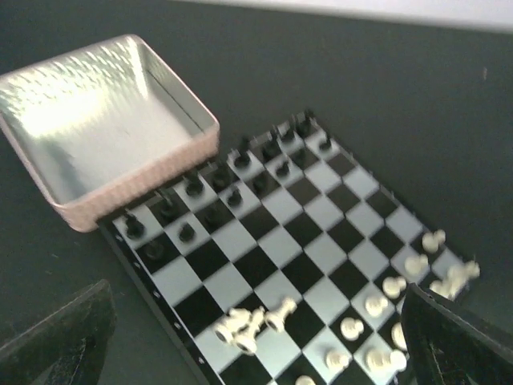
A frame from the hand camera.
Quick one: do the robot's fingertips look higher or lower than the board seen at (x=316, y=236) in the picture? lower
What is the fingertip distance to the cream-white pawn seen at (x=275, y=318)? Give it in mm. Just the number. 173
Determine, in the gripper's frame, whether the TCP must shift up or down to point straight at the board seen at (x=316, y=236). down
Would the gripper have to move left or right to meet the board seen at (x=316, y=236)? right
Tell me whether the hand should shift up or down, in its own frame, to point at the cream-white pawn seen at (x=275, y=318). down
